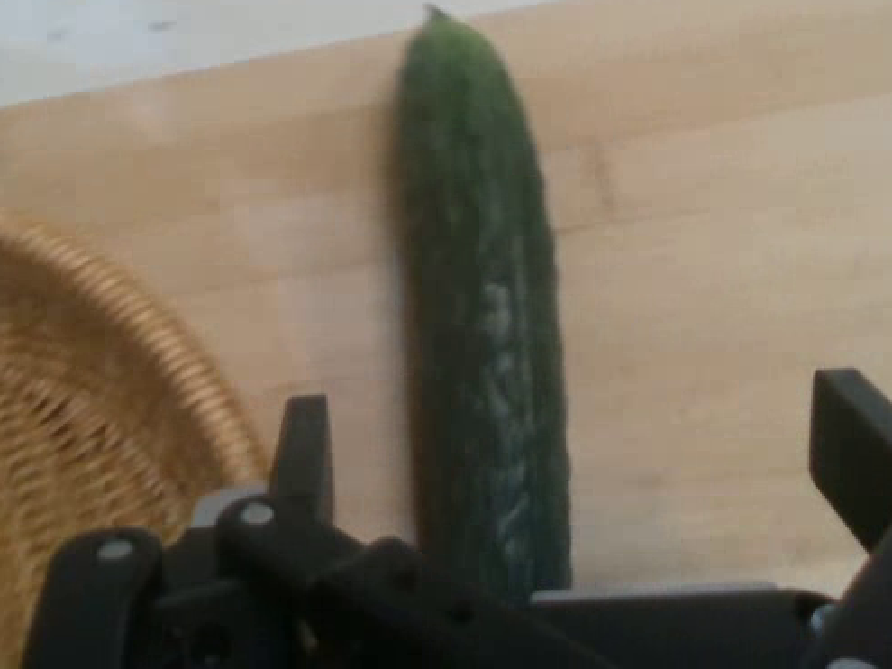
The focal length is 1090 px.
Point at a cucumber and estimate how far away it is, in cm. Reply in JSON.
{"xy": [491, 444], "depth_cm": 29.3}
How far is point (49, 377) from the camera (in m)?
0.32
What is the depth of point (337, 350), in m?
0.32
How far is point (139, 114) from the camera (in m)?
0.35
